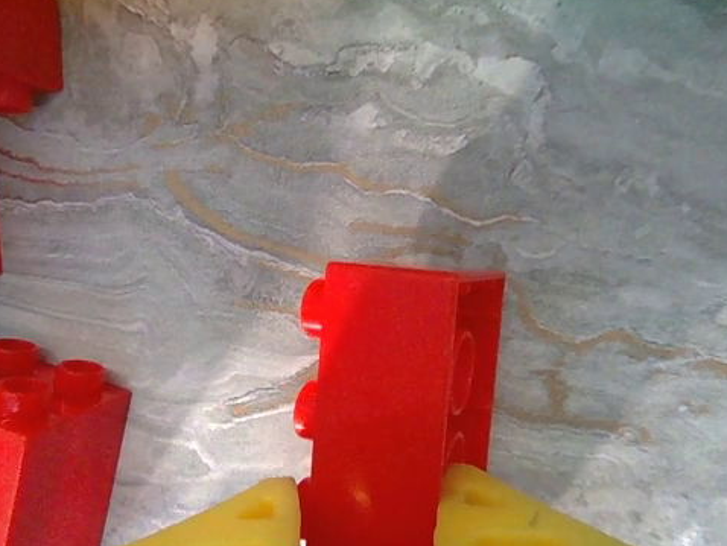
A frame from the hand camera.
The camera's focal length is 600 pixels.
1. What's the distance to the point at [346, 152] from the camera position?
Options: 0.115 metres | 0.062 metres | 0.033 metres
0.115 metres
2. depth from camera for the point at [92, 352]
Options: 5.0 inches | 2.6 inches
5.0 inches
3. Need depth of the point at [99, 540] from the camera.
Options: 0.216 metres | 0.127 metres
0.127 metres
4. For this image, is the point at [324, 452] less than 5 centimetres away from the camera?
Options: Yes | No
No
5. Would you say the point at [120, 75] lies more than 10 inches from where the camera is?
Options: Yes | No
No
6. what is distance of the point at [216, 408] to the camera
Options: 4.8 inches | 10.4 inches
4.8 inches
